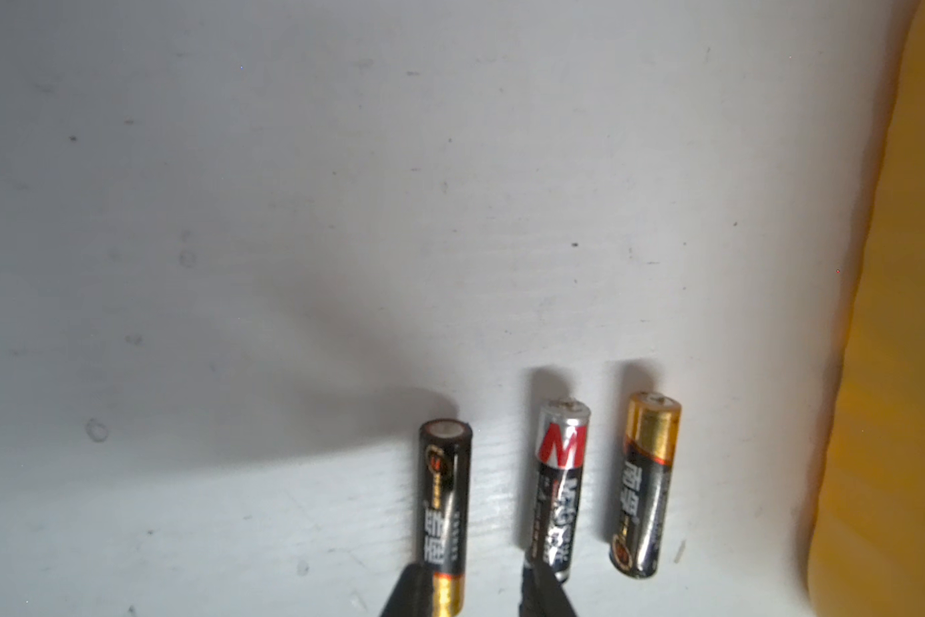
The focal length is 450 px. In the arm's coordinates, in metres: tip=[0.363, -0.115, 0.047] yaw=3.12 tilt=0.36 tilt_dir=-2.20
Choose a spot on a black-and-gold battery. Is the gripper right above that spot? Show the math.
Black-and-gold battery: pixel (446, 524)
Going straight down, the gripper lands at: (464, 522)
Gap right in the image ≈ -0.005 m
Gap up in the image ≈ 0.000 m
Image right, in the arm's axes = (cos(yaw), sin(yaw)) = (cos(3.12), sin(3.12)) = (-1.000, 0.022)
Image up, in the arm's axes = (-sin(yaw), cos(yaw)) = (-0.022, -1.000)
Move = gap right × image right + gap up × image up = -0.005 × (-1.000, 0.022) + 0.000 × (-0.022, -1.000) = (0.005, 0.000) m
Goal = tip + move = (0.363, -0.115) + (0.005, 0.000) = (0.368, -0.115) m
Length of the move = √(0.005² + 0.000²) = 0.005 m
Lined up (within 0.02 m)? 0.005 < 0.02, so yes
